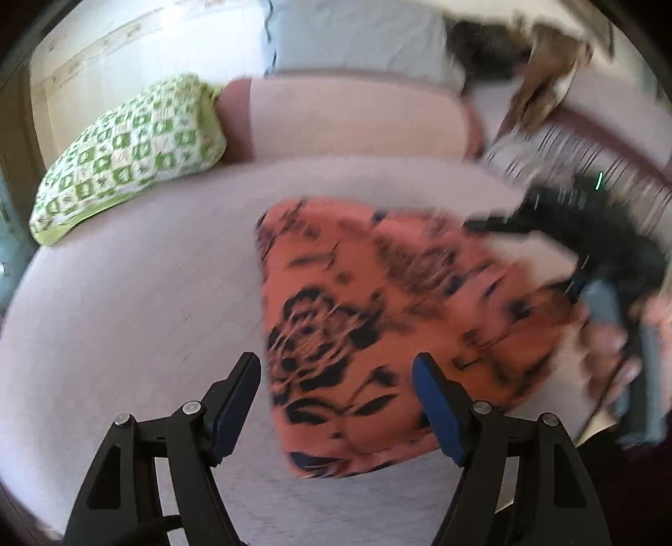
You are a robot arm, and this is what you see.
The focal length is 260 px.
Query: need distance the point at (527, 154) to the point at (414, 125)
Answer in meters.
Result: 0.358 meters.
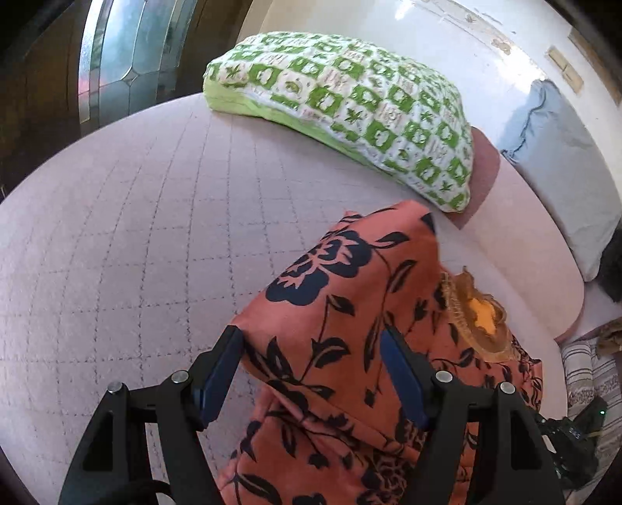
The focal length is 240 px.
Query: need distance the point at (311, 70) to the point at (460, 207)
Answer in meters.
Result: 0.338 meters.
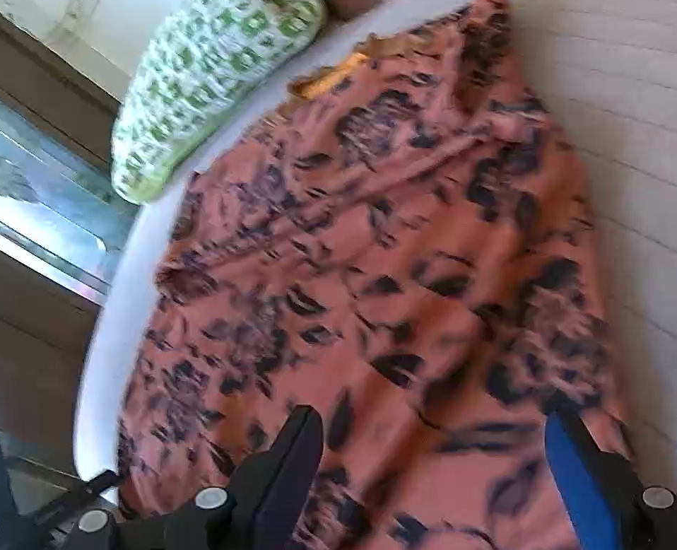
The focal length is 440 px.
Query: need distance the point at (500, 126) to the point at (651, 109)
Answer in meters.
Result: 0.087 meters.
